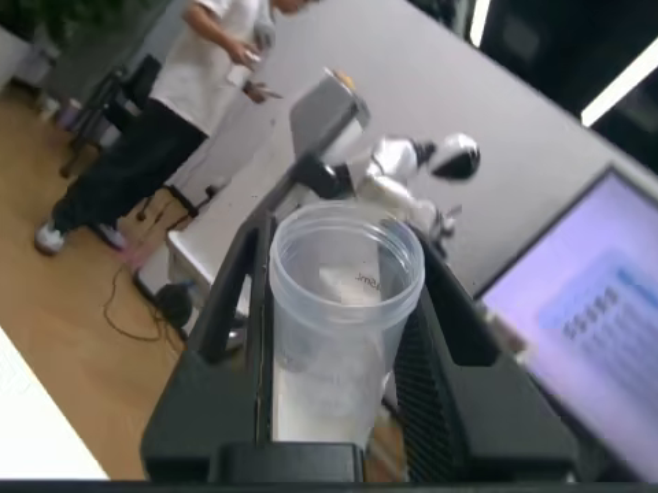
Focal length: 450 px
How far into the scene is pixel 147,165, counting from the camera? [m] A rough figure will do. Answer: 1.80
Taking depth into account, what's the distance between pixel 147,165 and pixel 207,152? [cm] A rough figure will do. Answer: 176
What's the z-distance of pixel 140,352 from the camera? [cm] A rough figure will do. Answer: 166
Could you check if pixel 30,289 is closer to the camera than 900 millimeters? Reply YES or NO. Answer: NO
